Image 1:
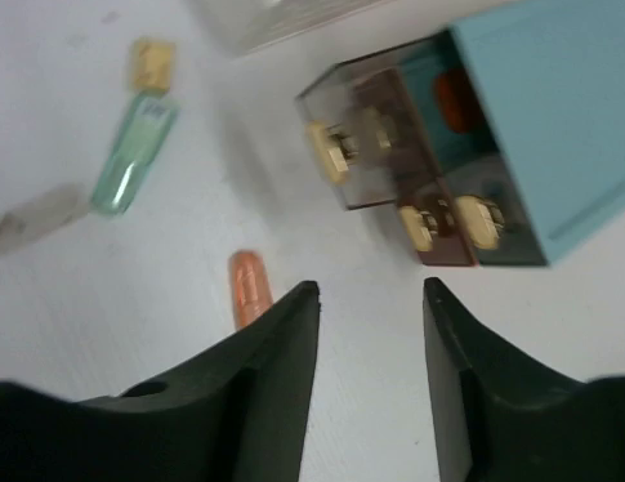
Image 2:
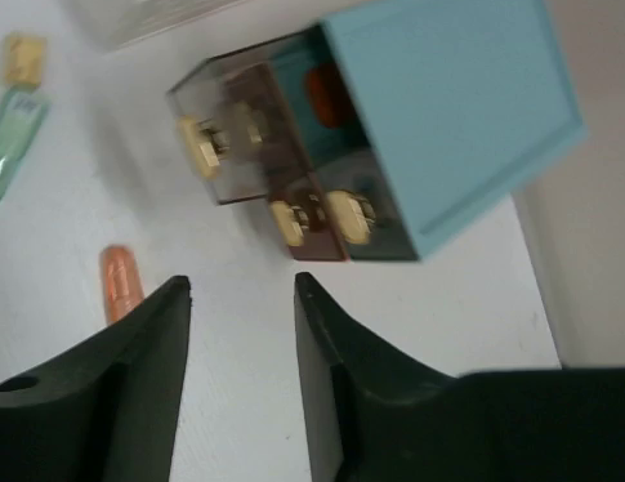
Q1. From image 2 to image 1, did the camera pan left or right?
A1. Left.

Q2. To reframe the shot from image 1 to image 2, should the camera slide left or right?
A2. Right.

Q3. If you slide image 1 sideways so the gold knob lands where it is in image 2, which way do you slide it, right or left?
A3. Left.

